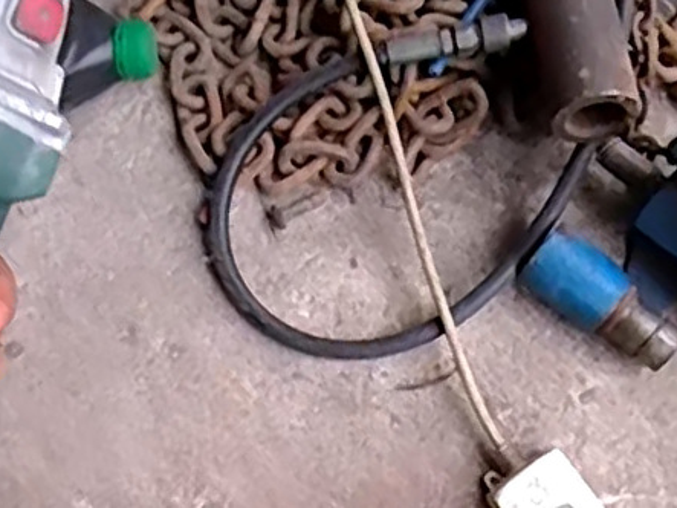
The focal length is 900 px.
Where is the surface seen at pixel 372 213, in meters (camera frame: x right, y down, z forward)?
(0.024, -0.029, 0.643)

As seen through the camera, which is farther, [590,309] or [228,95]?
[228,95]

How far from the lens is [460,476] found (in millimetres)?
582

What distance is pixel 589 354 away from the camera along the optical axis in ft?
2.004

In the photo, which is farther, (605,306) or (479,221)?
(479,221)

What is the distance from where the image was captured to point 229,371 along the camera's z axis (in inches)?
23.87

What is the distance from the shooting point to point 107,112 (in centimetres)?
67.4

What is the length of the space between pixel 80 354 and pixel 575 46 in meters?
0.381

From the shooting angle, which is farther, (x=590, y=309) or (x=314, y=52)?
(x=314, y=52)

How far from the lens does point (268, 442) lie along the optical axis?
591 mm

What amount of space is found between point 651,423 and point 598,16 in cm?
26.6

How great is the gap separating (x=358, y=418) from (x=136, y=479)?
150 mm

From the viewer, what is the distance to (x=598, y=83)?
0.543 m

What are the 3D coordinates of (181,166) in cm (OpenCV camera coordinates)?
(-11.4, -6.4, 65.4)

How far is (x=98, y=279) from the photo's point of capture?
24.85 inches

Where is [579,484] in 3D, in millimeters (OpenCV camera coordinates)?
(149, 142, 557)

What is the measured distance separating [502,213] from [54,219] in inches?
12.61

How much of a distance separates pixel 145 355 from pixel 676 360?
0.360m

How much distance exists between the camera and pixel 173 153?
658mm

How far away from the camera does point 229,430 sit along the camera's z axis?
59.4 cm

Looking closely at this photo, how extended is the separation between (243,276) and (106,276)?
0.097 m
